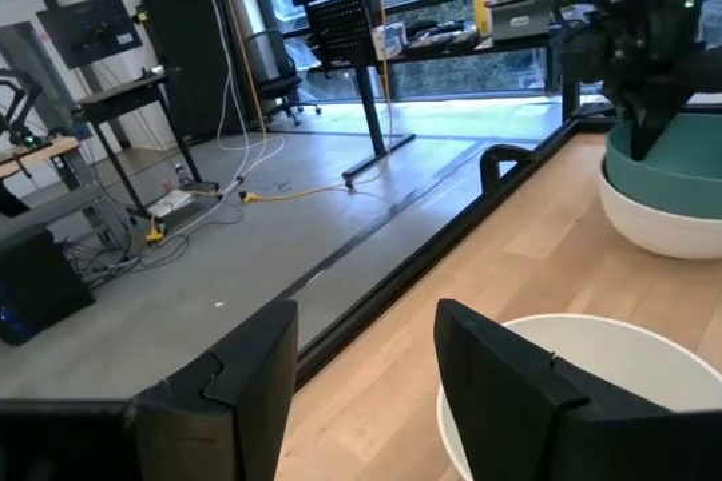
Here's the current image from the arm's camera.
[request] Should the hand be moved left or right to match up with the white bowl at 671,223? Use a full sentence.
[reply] To line up with the white bowl at 671,223, the gripper must shift right.
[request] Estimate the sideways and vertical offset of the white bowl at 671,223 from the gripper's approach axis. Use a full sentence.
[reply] To center the white bowl at 671,223 on the tool axis, the gripper moves 0.279 metres right and 0.052 metres down.
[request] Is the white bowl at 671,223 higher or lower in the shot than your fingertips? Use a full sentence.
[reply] The white bowl at 671,223 is higher in the shot.
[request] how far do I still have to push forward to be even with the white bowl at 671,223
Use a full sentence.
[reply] Along the tool axis, the white bowl at 671,223 sits beyond the tool tip by 0.252 metres.
